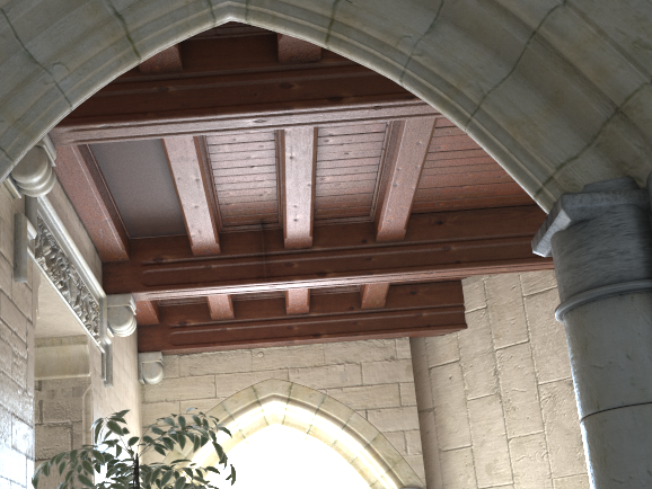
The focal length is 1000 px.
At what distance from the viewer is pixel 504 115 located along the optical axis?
223 centimetres

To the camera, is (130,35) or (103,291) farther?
(103,291)

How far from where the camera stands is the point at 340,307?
7.82 m

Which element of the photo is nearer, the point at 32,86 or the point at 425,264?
the point at 32,86

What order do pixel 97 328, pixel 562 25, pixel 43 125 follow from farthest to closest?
pixel 97 328, pixel 43 125, pixel 562 25

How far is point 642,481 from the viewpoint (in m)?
1.96

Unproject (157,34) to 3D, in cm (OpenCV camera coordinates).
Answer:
(-39, -49, 235)

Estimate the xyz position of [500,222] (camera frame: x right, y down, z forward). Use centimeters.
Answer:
(111, -14, 650)

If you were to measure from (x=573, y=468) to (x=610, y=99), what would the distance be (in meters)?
5.27

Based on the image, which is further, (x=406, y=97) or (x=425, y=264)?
(x=425, y=264)

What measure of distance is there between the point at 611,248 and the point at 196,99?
2465 millimetres

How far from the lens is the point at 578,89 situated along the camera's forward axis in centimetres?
216

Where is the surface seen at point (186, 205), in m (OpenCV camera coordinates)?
(-0.78, -0.22, 5.59)

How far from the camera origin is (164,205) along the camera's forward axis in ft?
19.6

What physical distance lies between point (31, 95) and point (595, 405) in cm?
139

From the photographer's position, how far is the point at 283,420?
7792mm

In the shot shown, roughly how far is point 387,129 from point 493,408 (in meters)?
2.98

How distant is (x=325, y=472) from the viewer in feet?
30.6

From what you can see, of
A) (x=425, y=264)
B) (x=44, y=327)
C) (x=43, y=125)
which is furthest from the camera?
(x=425, y=264)

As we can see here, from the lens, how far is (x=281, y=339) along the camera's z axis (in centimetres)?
771

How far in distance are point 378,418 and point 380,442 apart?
0.60 ft

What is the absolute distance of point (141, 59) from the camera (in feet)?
7.75

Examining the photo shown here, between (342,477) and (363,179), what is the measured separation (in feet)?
14.0
